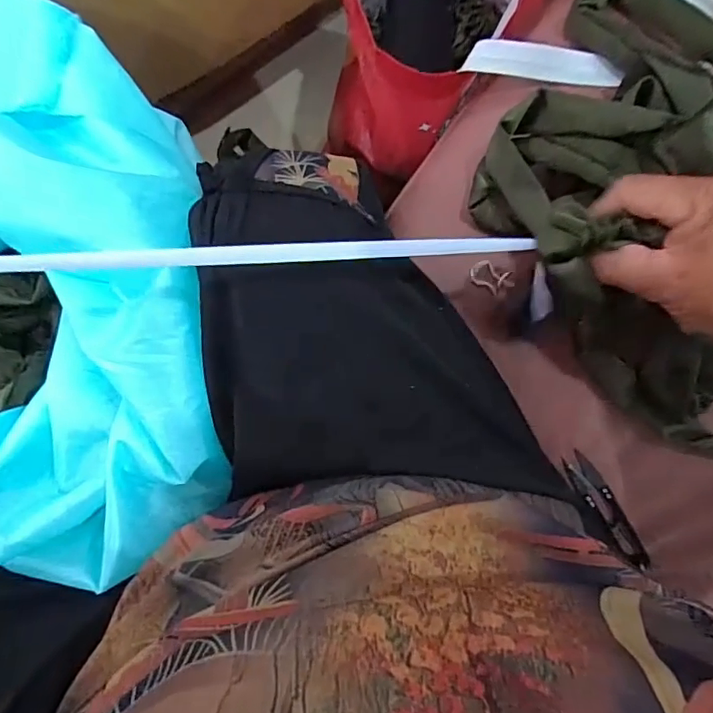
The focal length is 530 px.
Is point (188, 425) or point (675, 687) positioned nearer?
point (675, 687)

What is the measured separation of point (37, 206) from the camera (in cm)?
34.1

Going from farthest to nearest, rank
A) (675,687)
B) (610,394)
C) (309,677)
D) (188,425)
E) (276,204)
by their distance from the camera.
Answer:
(610,394), (188,425), (276,204), (309,677), (675,687)

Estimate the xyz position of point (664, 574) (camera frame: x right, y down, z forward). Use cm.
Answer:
(24.2, 17.1, 41.9)

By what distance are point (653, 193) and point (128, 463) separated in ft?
1.22

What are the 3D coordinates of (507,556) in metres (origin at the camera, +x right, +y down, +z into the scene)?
(0.068, 0.090, 0.239)

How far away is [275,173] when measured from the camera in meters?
0.33

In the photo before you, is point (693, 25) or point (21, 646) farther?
point (693, 25)

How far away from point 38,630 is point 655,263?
1.465 feet

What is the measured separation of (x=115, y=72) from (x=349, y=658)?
1.478ft

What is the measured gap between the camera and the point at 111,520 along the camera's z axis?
14.66 inches

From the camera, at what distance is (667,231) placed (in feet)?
0.94

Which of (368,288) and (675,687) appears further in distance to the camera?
(368,288)

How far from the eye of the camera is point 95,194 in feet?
1.14

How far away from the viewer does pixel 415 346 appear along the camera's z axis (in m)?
0.33

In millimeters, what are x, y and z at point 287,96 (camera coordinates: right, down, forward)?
(-112, -424, 871)

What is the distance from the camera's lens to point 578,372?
1.367ft

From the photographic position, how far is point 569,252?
0.30 m

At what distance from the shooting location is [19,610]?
0.36 m

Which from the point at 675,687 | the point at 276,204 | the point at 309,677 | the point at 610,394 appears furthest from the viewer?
the point at 610,394

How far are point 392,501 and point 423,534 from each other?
36mm

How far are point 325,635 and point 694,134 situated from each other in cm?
35.2

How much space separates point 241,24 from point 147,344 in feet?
1.63
